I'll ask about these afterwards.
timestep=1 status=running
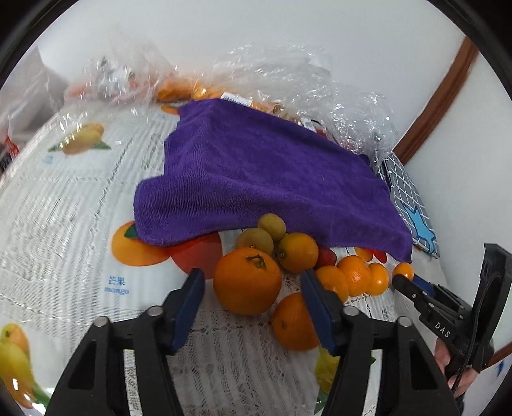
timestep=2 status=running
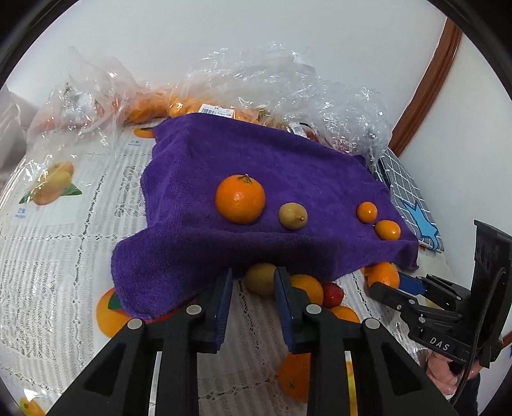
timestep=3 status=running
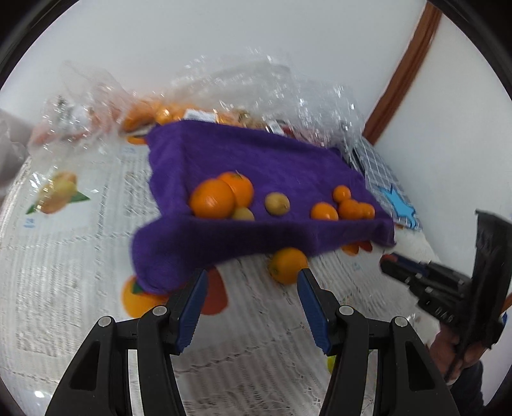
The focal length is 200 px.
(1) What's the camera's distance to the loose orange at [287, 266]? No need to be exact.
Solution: 159 mm
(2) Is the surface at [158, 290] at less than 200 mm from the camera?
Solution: yes
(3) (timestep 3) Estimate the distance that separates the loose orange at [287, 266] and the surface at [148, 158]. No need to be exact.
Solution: 214 mm
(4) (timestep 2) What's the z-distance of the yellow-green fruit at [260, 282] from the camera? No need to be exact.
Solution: 130 mm
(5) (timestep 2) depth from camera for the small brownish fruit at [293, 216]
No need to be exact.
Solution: 176 mm
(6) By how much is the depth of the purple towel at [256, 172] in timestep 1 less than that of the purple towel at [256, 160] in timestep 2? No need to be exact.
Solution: 40 mm
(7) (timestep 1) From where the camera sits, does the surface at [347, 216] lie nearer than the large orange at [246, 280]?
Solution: no
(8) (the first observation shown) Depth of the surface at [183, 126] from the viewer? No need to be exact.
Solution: 193 mm
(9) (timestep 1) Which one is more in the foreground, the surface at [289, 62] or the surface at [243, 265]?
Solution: the surface at [243, 265]
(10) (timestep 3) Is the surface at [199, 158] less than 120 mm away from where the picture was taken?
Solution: no
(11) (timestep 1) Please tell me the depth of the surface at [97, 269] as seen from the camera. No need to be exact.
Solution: 96 mm
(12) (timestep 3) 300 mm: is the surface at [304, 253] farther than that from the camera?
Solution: no
